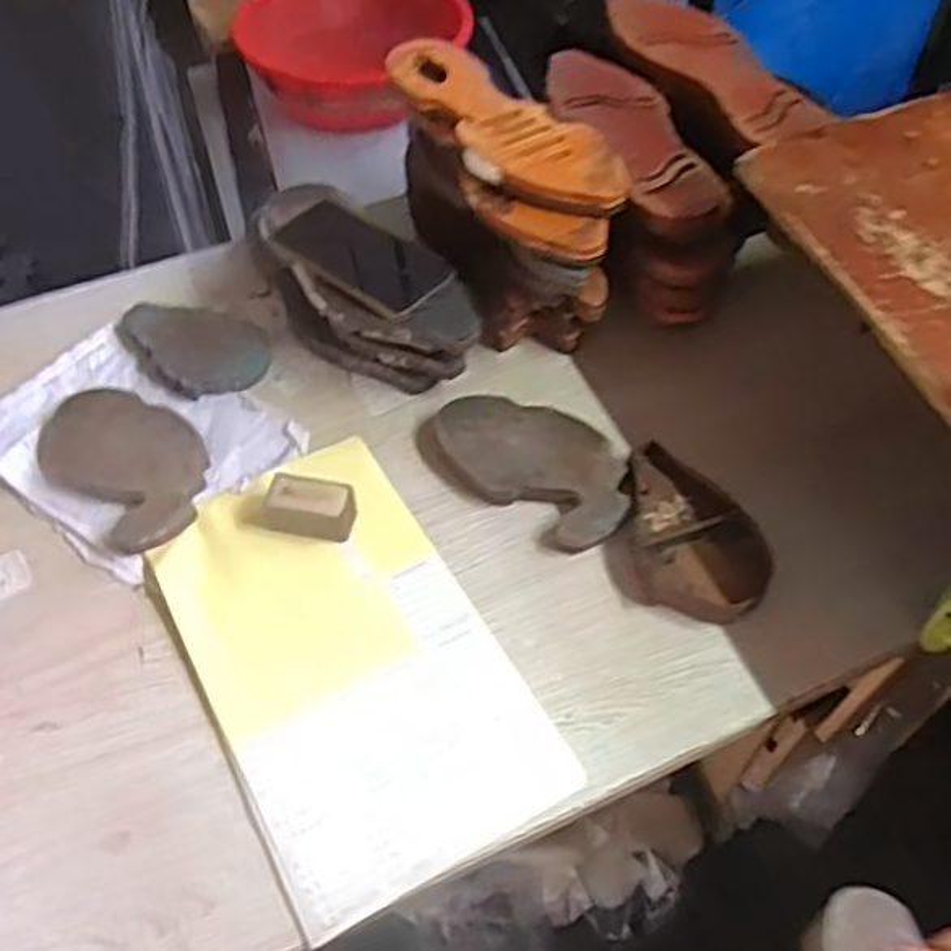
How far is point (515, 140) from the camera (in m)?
0.806
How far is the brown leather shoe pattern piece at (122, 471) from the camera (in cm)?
76.4
